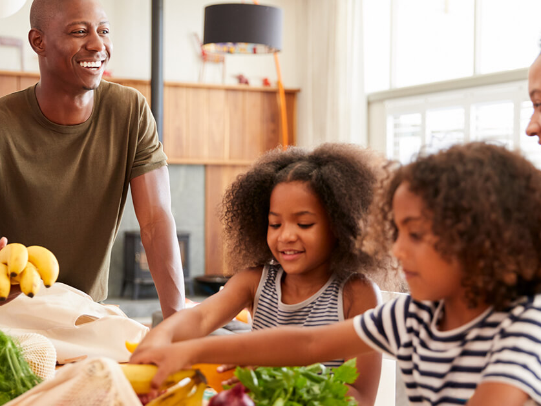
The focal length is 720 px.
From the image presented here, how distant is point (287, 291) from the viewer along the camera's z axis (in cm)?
155

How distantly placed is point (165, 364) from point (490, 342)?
0.42 meters

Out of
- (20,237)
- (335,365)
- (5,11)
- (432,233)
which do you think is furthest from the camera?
(5,11)

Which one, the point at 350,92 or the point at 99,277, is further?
the point at 350,92

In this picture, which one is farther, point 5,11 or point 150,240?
point 5,11

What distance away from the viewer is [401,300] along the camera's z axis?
104 cm

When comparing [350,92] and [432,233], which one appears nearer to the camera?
[432,233]

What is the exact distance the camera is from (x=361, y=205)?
57.7 inches

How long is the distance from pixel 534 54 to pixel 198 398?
551 centimetres

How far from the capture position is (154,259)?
2.00 m

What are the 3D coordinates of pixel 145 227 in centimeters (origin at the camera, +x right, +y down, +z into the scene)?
(-35, 7, 203)

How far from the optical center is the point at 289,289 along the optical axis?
1548mm

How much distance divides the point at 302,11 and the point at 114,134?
712 cm

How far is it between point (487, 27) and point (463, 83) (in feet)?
1.73

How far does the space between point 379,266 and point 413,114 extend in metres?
6.02

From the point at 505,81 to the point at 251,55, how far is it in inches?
131

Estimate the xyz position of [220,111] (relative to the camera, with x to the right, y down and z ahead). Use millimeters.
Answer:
(-562, -1034, 8195)

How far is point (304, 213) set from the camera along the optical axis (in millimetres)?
1455

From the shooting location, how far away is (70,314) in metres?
1.75

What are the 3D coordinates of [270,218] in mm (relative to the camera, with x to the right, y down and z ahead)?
(0, 31, 1492)

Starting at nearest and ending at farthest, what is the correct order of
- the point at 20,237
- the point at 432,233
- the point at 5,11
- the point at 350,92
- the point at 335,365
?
the point at 432,233 < the point at 335,365 < the point at 20,237 < the point at 5,11 < the point at 350,92

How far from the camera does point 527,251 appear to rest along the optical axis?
0.90m

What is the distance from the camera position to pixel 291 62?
8.79m
